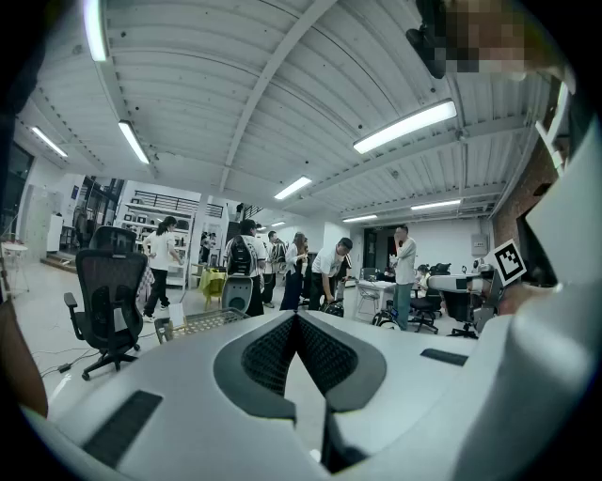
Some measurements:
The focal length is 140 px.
Which sits in front relative to the camera, the surface at (302,178) or the table at (202,322)?
A. the table at (202,322)
B. the surface at (302,178)
Answer:
A.
Which sits in front relative to the camera, the surface at (184,282) or the surface at (355,153)?
A. the surface at (355,153)
B. the surface at (184,282)
Answer:
A.
Which sits in front relative to the camera, the surface at (327,272) or the surface at (357,253)?
A. the surface at (327,272)
B. the surface at (357,253)
Answer:
A.
Tell me the distance between the camera and the surface at (292,297).
A. 23.0 ft
B. 16.0 ft
C. 11.1 ft
D. 7.7 ft
Answer:
D.
